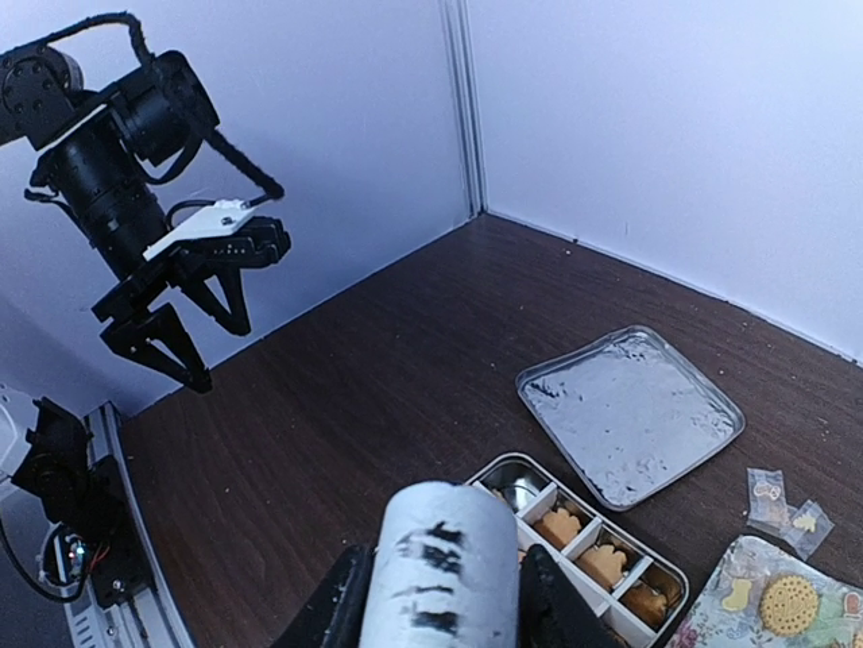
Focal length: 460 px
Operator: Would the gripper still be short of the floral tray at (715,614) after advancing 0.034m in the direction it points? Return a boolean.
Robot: True
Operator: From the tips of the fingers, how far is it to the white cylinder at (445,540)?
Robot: 1.4in.
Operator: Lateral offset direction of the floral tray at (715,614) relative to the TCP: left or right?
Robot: Right.
